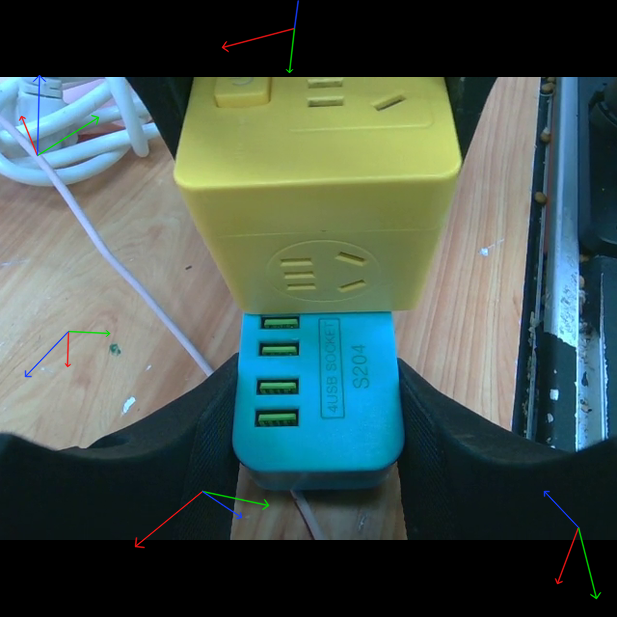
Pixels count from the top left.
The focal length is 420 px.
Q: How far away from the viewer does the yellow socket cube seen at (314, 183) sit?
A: 8.3 centimeters
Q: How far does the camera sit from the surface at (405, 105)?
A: 8.8 centimeters
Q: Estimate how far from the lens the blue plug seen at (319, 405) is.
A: 11.8 centimeters
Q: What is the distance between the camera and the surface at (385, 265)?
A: 10.7 centimeters
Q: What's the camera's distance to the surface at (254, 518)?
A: 13.4 centimeters
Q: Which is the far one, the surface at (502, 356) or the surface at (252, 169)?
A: The surface at (502, 356)
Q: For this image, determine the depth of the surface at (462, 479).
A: 6.8 centimeters
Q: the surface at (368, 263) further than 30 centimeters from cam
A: No
